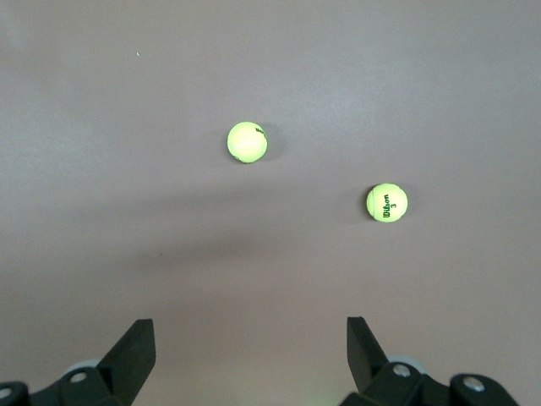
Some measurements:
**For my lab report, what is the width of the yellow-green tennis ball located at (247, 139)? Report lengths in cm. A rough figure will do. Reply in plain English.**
About 6 cm, judging by the image.

